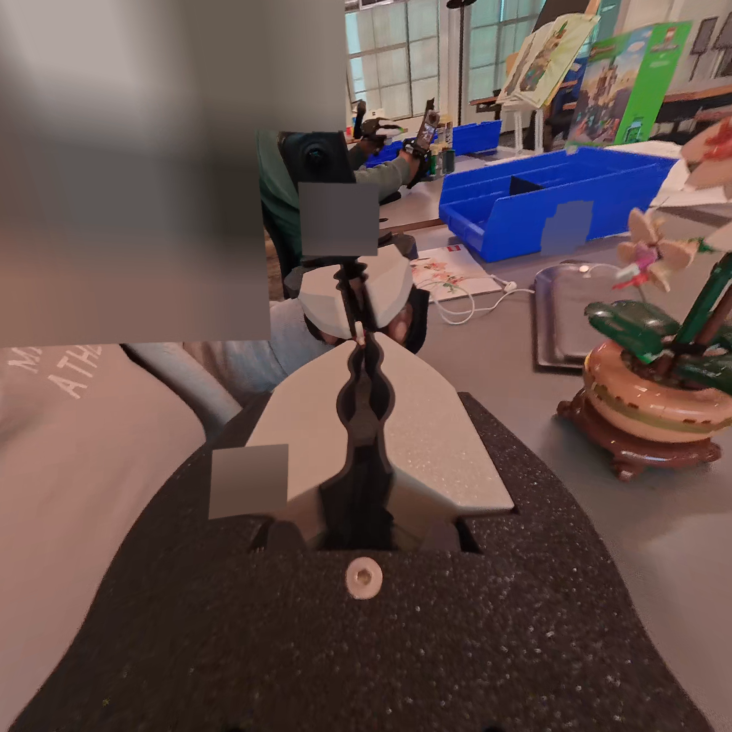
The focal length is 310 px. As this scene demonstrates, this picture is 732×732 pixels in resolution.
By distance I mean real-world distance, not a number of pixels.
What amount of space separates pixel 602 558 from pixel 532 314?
1.257 feet

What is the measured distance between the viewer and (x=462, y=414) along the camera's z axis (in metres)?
0.086

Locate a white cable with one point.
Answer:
[474,310]

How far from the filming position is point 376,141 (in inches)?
34.92

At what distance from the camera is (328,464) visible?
72mm

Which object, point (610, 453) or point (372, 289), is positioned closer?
point (372, 289)

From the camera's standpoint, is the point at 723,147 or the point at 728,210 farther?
the point at 728,210

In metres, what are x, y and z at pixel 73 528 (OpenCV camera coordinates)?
(-0.150, 0.083, 0.158)

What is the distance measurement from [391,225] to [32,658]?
2.580ft

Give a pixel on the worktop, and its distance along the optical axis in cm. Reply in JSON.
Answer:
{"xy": [495, 356], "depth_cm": 33.7}

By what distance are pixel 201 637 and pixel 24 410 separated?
19.9 cm

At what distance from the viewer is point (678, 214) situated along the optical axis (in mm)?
548

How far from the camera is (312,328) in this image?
20.4 centimetres

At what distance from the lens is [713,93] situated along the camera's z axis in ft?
5.108

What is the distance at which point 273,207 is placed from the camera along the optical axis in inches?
35.56

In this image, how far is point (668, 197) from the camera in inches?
22.96

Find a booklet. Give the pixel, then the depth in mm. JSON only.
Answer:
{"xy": [451, 273], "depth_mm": 507}

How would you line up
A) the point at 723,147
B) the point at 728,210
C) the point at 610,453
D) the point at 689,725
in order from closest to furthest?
the point at 689,725
the point at 723,147
the point at 610,453
the point at 728,210

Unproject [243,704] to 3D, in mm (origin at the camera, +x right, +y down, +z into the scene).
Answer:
(-15, 42, 38)

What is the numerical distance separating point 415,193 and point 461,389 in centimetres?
88.6
